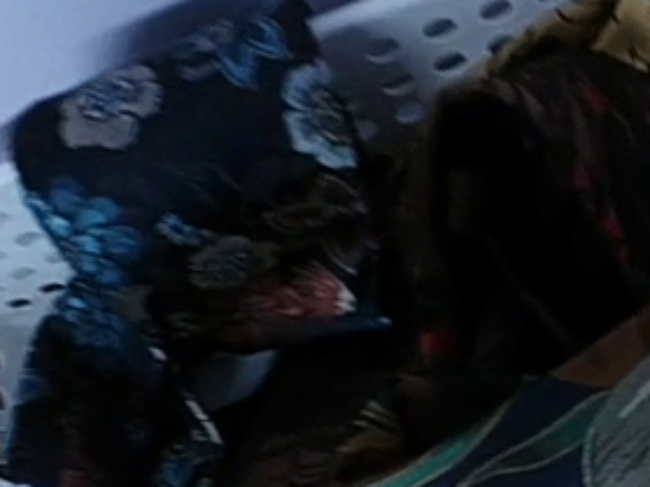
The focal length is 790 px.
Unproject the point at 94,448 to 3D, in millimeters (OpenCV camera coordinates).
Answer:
(-66, 56, 212)

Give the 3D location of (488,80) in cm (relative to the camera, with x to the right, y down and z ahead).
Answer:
(3.1, -3.1, 14.7)

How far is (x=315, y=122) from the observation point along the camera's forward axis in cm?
17.6

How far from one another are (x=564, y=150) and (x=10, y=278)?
7.24 inches

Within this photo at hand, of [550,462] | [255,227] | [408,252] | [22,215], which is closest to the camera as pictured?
[550,462]

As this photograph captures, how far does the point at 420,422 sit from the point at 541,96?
2.84 inches

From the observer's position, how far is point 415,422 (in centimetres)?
16.4

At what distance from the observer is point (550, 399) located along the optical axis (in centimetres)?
14.1

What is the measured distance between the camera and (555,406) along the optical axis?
14.1 cm

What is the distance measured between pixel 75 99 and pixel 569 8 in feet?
0.417

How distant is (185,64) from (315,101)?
32mm

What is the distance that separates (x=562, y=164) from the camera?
0.483 ft

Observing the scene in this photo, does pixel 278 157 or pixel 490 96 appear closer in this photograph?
pixel 490 96

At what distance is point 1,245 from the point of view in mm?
233

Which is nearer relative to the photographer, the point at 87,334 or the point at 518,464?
the point at 518,464

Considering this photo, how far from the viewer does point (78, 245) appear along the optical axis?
18.3cm

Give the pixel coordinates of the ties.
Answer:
(478, 429)

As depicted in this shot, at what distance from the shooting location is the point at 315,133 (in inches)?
6.96
